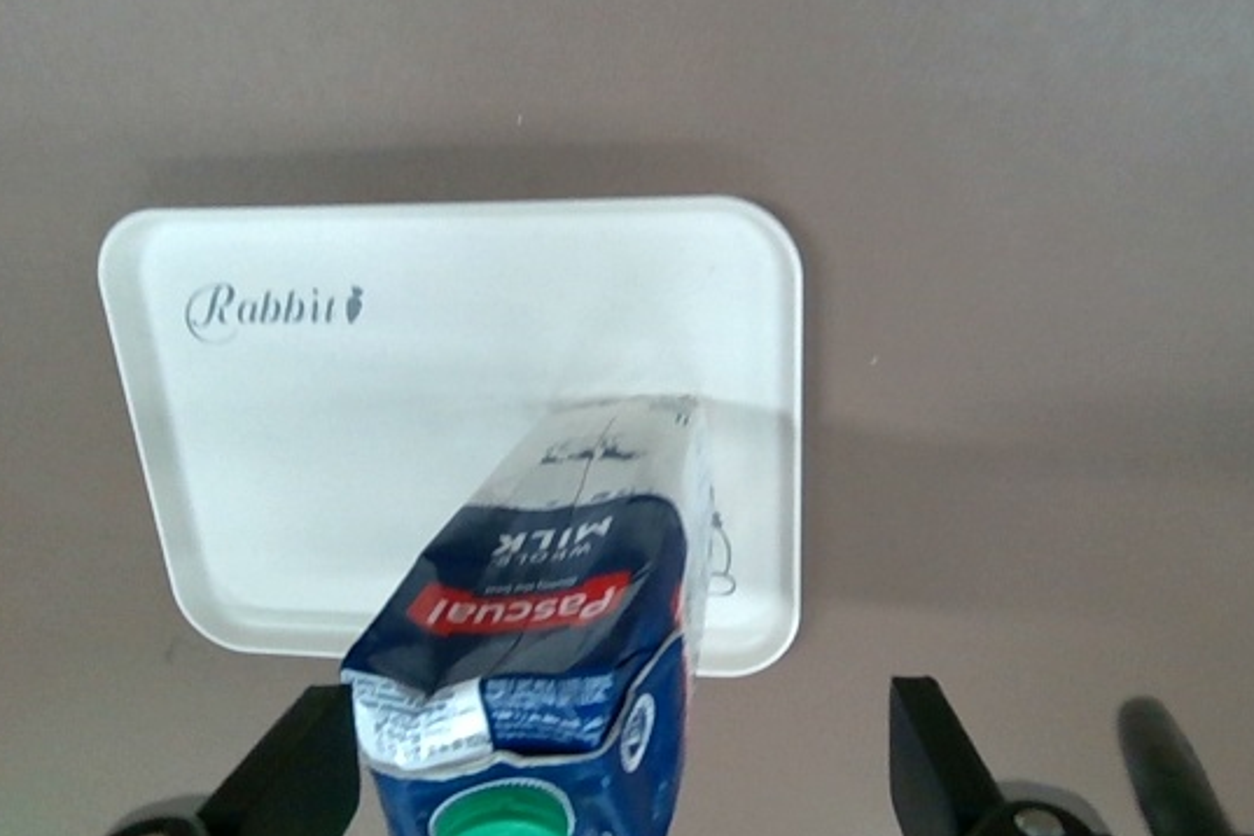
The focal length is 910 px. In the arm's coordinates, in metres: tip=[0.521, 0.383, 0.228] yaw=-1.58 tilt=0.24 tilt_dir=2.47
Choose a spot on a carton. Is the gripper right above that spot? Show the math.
Carton: pixel (542, 678)
Spot straight below the gripper: (732, 349)
Offset right in the picture: about -0.023 m
Offset up in the picture: about -0.017 m
Picture right, in the arm's axes = (cos(yaw), sin(yaw)) = (cos(-1.58), sin(-1.58)) = (-0.009, -1.000)
Picture up, in the arm's axes = (-sin(yaw), cos(yaw)) = (1.000, -0.009)
Move = offset right * picture right + offset up * picture up = -0.023 * (-0.009, -1.000) + (-0.017) * (1.000, -0.009) = (-0.017, 0.023) m
New position = tip + move = (0.521, 0.383) + (-0.017, 0.023) = (0.504, 0.406) m
Distance to move = sqrt((-0.017)^2 + 0.023^2) = 0.029 m
Lined up (within 0.02 m)? 0.029 >= 0.02, so no
